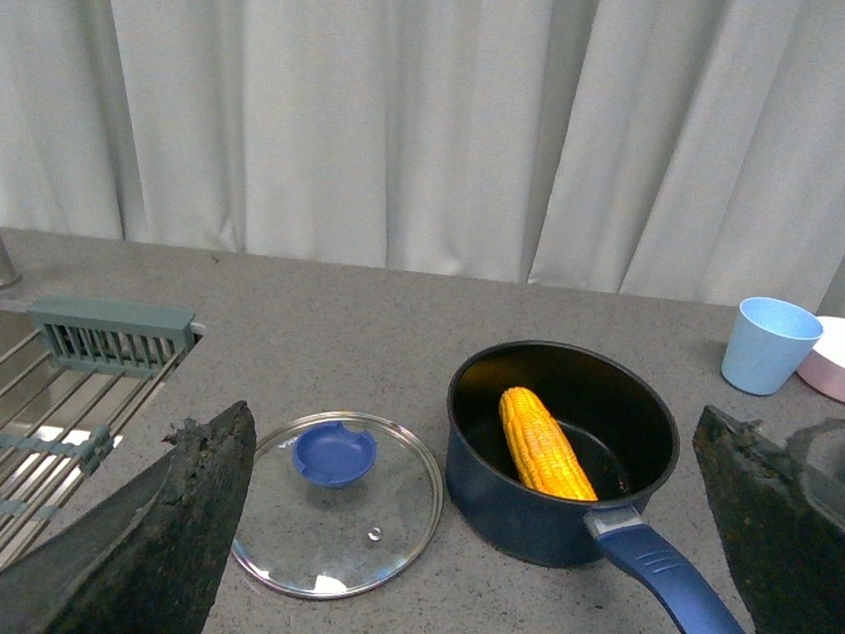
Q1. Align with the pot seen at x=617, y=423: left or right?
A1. right

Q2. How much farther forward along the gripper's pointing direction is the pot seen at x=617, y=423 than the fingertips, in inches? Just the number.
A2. 10.5

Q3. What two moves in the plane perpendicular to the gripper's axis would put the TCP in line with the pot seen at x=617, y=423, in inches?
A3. right 6.2 / down 9.0

